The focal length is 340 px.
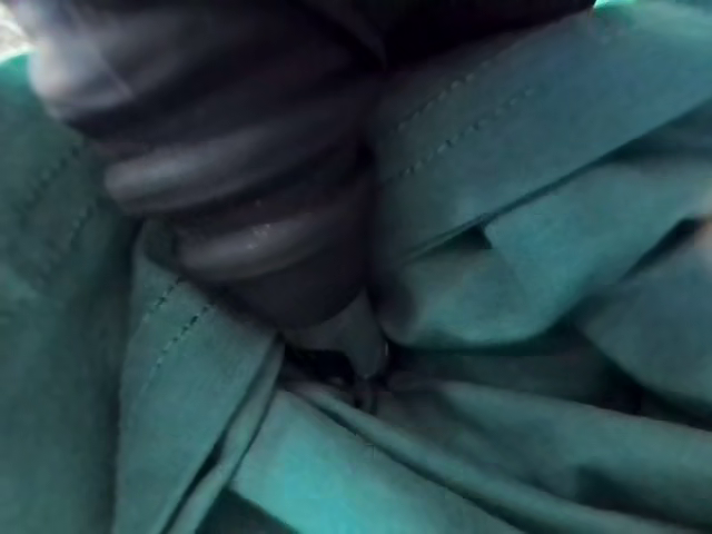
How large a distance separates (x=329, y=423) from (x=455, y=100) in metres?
0.064

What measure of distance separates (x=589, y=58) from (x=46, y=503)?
10.6 centimetres

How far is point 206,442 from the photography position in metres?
0.054

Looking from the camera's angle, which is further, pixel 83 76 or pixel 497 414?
pixel 497 414

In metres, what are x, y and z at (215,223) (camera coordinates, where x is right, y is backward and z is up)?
(-0.022, -0.055, 0.009)

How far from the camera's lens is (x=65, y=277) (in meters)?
0.051

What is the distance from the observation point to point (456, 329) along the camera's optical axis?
70 mm

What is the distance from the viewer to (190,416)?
5.5 cm

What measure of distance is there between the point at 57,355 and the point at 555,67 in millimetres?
90

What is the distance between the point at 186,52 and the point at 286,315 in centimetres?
4.2

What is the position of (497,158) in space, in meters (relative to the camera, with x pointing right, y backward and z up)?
(0.027, -0.061, 0.022)

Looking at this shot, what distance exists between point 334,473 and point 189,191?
0.051 metres

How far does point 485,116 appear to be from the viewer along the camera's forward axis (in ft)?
0.197

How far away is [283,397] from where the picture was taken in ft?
0.201

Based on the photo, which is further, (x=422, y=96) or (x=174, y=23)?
(x=422, y=96)

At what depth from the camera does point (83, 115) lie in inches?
1.71

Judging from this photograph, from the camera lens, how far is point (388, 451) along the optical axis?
62 mm

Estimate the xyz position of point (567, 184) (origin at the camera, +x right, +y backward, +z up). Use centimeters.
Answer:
(4.1, -6.2, 1.8)

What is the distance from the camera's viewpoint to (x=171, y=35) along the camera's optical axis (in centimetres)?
3.7

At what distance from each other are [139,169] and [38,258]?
0.064 ft
